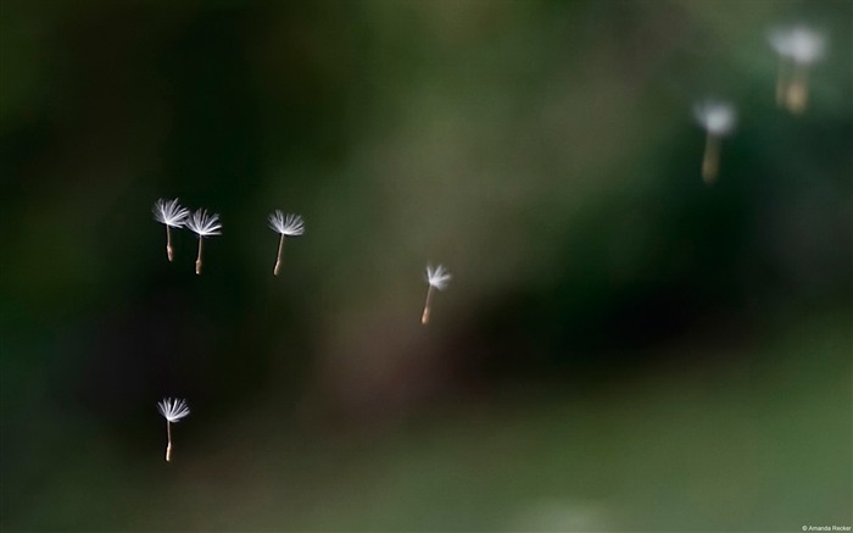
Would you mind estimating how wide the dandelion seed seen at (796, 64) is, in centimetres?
0.7 centimetres
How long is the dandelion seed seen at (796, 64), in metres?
0.014 metres
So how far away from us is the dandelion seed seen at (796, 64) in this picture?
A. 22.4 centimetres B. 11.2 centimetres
A
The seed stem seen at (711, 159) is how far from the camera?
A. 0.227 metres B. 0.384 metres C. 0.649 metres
A
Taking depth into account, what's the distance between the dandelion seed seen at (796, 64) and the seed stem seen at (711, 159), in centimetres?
2.1 centimetres
